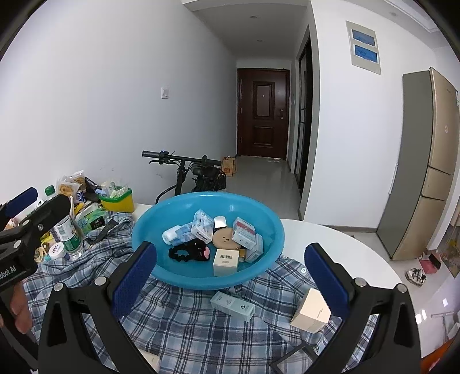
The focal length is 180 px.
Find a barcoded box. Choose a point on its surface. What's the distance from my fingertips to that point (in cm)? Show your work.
Where the fingertips would meet: pixel (230, 241), depth ≈ 12.9 cm
Barcoded box: pixel (226, 262), depth ≈ 35.2 cm
Forward = object depth - fingertip depth = 35.2 - 12.9 = 22.3 cm
Right of the fingertips ≈ -0.7 cm
Down from the fingertips ≈ 11.0 cm
Distance = sqrt(forward^2 + right^2 + down^2) = sqrt(22.3^2 + (-0.7)^2 + 11.0^2) = 24.9 cm
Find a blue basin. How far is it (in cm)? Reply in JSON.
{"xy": [161, 219], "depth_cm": 45.8}
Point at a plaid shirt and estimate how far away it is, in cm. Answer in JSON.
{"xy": [195, 325], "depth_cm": 24.4}
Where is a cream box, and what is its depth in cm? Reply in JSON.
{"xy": [311, 311], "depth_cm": 21.6}
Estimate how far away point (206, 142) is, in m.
2.33
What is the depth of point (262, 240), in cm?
42.0
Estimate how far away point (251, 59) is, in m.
3.22
